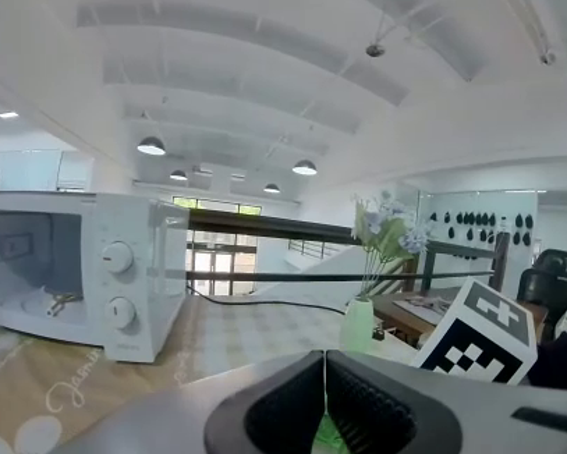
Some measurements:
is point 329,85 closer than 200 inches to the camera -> Yep.
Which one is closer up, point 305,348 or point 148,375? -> Point 148,375.
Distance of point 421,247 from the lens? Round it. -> Approx. 11 inches.
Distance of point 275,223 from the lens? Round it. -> Approx. 32 inches.
